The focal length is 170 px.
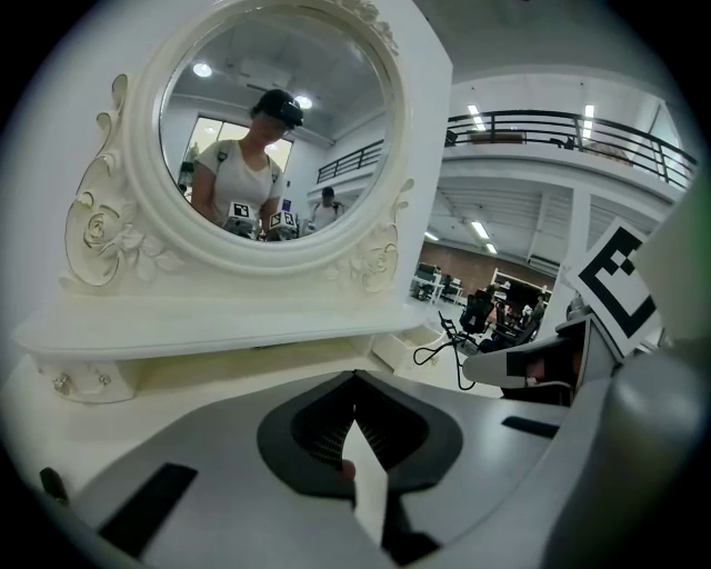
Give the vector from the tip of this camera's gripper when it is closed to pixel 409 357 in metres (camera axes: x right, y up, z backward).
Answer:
(0.087, -0.067, -0.158)

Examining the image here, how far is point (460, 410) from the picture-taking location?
0.055m

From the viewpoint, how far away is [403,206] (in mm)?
391

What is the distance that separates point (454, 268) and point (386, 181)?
582.9cm

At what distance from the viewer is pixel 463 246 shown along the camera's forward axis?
4744mm

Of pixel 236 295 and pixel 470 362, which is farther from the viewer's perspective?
pixel 236 295

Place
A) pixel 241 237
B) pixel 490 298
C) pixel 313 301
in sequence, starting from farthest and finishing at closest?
pixel 490 298, pixel 313 301, pixel 241 237

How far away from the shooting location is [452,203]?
3.233m

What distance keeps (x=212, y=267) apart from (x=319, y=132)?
5.897 m

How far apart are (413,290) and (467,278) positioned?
1.809m

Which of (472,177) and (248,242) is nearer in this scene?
(248,242)

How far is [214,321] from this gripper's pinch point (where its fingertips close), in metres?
0.194

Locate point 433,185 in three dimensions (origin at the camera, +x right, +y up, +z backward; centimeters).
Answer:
(28.8, 36.9, -51.9)

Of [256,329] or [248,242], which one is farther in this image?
[248,242]

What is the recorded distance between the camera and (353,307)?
35.8 cm

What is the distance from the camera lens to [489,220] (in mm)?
3179

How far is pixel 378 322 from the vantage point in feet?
0.985

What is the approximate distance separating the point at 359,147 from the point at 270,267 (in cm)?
516.9

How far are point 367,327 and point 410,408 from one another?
215mm

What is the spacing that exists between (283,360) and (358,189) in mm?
4437

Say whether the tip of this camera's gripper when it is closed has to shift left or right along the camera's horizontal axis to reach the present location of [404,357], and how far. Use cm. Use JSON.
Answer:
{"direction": "right", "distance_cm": 7.8}

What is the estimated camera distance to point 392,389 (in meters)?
0.078

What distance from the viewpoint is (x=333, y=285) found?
1.163 ft

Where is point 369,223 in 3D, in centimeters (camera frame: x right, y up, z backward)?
(3.2, 13.3, -34.0)

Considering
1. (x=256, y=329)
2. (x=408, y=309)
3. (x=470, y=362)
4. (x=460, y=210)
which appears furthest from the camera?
(x=460, y=210)

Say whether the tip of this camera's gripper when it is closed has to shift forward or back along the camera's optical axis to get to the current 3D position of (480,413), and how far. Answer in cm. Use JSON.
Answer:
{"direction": "back", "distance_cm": 6.1}

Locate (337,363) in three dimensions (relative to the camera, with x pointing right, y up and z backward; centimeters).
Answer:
(-3.2, -14.7, -30.3)
